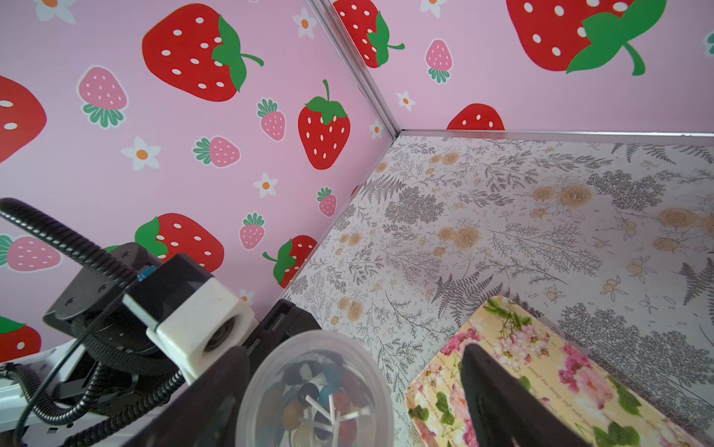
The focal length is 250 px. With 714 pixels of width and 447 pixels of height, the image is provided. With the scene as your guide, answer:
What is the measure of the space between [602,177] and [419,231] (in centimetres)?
30.7

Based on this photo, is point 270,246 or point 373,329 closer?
point 373,329

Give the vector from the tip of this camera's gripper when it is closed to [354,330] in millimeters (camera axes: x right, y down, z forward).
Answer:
(4, 161, 415)

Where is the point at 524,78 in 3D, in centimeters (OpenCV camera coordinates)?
(32.3, -24.7, 46.9)

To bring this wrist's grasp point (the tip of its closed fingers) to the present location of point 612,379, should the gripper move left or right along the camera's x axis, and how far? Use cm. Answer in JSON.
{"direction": "right", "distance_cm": 28.1}

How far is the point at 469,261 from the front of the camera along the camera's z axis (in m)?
0.45

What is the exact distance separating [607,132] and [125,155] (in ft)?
2.98

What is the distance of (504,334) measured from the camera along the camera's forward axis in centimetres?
35.5

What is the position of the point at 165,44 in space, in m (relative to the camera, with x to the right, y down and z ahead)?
(-0.375, -0.324, 0.498)

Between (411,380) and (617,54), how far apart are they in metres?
0.55

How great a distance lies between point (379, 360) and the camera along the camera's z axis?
1.464 feet

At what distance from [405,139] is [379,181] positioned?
0.507 ft

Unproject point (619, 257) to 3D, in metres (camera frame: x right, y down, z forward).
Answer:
(0.354, 0.048, 0.330)

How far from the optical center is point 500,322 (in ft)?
1.20

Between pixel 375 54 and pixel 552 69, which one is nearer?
pixel 552 69

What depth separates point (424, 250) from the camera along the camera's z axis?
0.52 meters

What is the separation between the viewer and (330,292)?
0.61 meters

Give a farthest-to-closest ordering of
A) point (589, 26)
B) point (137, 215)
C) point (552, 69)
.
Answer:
point (137, 215) > point (552, 69) > point (589, 26)

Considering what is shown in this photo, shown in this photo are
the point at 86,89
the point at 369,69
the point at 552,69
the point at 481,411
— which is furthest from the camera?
the point at 369,69

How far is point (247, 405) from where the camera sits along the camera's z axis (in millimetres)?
124

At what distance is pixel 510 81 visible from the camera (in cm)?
48.9

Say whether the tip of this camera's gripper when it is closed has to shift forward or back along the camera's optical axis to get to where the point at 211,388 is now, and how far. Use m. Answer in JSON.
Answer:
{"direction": "back", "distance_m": 0.021}

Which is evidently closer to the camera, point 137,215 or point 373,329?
point 373,329

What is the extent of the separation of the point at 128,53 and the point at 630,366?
0.88 meters

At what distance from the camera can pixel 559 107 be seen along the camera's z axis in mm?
464

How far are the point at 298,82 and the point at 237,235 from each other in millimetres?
410

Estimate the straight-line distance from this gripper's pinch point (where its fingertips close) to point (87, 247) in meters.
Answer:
0.16
